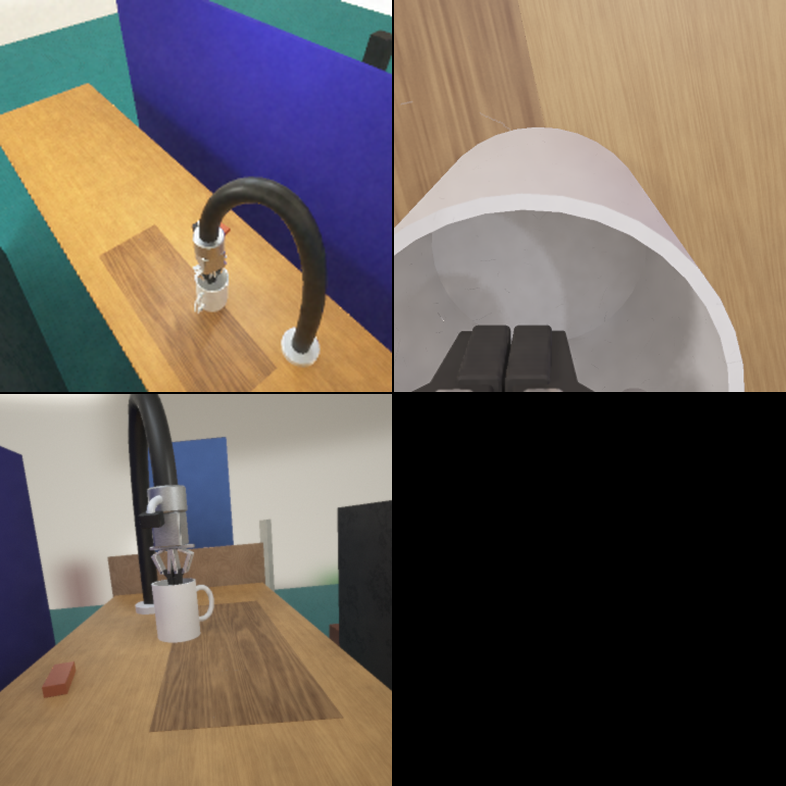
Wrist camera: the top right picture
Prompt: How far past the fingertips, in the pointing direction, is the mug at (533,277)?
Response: The remaining forward travel before the fingers are even with the mug at (533,277) is 9.4 centimeters.

